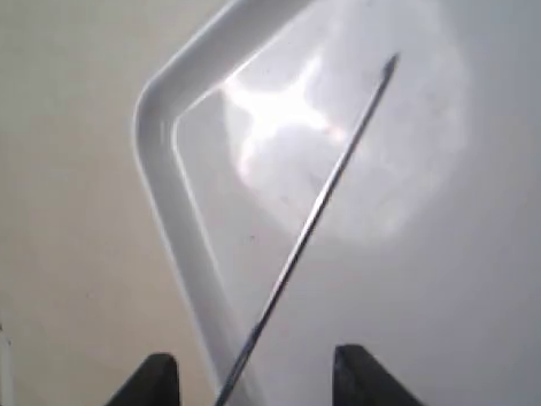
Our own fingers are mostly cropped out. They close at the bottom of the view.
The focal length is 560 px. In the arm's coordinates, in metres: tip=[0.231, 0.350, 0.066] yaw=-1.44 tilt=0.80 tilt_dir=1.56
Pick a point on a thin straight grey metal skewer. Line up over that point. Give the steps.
Thin straight grey metal skewer: at (387, 70)
Spot straight below the gripper: (431, 311)
Gap right in the picture ≈ -0.024 m
Gap up in the picture ≈ 0.070 m
Picture right, in the arm's axes = (cos(yaw), sin(yaw)) = (cos(-1.44), sin(-1.44)) = (0.130, -0.991)
Picture up, in the arm's axes = (-sin(yaw), cos(yaw)) = (0.991, 0.130)
Move = gap right × picture right + gap up × picture up = -0.024 × (0.130, -0.991) + 0.070 × (0.991, 0.130) = (0.066, 0.033) m
New position = tip + move = (0.231, 0.350) + (0.066, 0.033) = (0.297, 0.383) m
Distance to move = √(0.066² + 0.033²) = 0.074 m
Lined up already (within 0.02 m)? 0.074 ≥ 0.02, so no
